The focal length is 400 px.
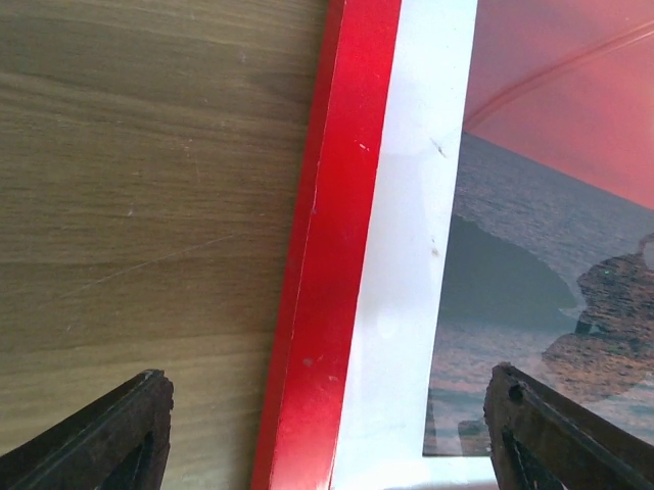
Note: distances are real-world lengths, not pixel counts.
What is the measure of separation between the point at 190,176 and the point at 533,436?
12.1 centimetres

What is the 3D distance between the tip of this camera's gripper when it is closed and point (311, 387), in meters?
0.035

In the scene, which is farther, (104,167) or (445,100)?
(445,100)

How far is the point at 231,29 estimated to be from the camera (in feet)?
0.469

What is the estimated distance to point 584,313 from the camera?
199 mm

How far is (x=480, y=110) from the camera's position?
0.592 ft

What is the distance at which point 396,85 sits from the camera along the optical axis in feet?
0.542

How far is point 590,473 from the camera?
5.7cm

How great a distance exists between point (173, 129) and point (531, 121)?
16.2 centimetres

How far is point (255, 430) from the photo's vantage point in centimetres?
14.0

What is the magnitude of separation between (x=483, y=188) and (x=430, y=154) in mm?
31

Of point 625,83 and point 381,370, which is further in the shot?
point 625,83

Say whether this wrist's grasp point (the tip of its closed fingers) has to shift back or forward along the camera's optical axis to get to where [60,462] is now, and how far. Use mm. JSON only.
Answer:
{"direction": "back", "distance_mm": 37}

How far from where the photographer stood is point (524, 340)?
18.5 cm

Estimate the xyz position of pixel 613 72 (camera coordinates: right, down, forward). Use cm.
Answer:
(15.4, -9.4, 21.2)

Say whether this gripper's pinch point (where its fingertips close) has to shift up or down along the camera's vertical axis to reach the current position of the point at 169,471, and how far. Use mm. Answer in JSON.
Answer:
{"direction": "down", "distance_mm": 38}

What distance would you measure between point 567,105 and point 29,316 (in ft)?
0.798

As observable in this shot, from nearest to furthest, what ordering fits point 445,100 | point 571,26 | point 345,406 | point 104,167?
point 104,167 → point 345,406 → point 445,100 → point 571,26

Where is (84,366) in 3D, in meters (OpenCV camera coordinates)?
(-0.074, 0.036, 0.122)

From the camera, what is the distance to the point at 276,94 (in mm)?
148

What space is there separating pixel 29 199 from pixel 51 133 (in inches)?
0.85

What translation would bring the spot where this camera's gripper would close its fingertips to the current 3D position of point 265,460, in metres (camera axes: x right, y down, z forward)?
(-0.020, 0.035, 0.035)

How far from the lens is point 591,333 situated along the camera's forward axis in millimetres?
200

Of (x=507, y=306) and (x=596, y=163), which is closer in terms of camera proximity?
(x=507, y=306)

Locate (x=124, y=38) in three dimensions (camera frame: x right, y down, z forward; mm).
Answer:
(-66, -69, 130)

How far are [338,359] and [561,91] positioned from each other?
17.5cm

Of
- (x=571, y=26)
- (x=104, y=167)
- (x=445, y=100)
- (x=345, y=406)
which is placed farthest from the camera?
(x=571, y=26)
